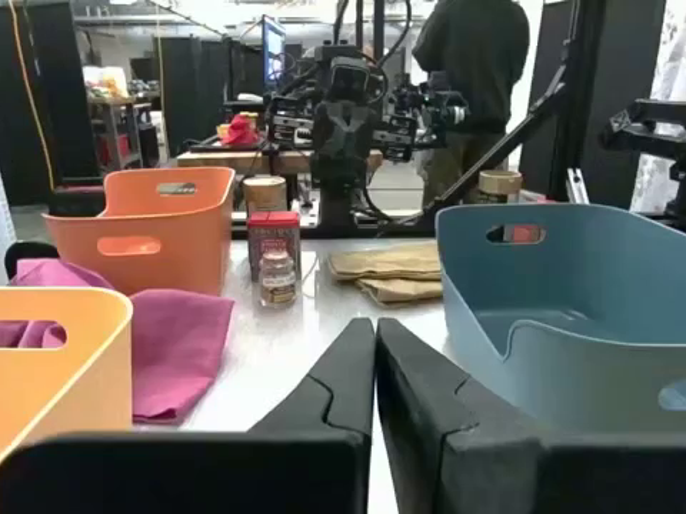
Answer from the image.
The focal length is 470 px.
Query: Along the direction of approach, how far does the tiny dark-topped jar at (277, 287) lie ahead of the tips? In cm, please.
Result: 38.5
Query: Along the direction of approach, how far does the red tin at (272, 236) lie ahead of the tips? In cm, please.
Result: 39.6
Query: Find the left/right offset of the red tin at (272, 236) relative to the tips of the gripper. In cm, please.
Result: left 8.1
Query: For alignment with the tiny dark-topped jar at (277, 287), is a left correction of the hand required? Answer yes or no.
Result: yes
